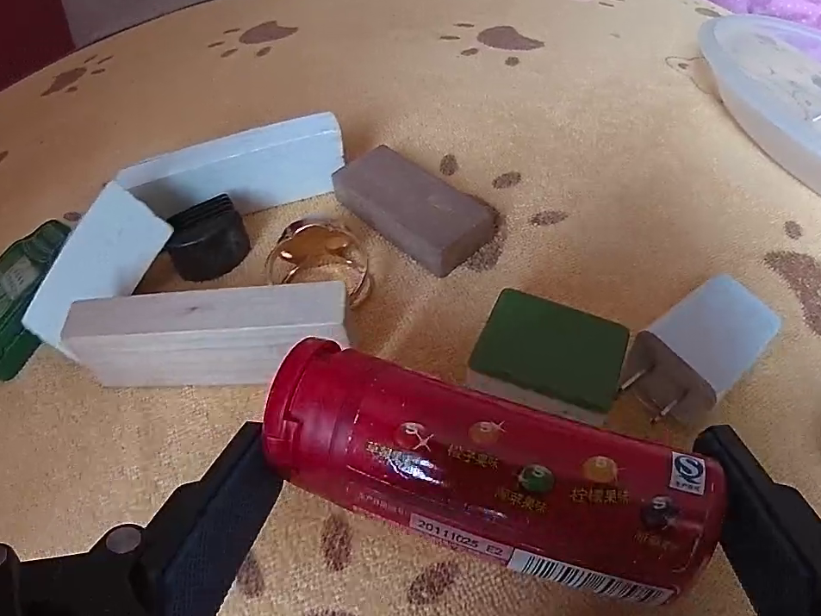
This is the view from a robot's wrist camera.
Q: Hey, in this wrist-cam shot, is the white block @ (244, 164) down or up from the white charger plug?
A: up
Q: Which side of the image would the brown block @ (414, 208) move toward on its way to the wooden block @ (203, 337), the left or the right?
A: left
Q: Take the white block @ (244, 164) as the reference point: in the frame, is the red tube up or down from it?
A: down
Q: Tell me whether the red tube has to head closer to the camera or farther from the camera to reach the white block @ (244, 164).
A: farther
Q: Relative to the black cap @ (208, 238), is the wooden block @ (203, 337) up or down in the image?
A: down
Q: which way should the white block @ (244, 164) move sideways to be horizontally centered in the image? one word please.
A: right
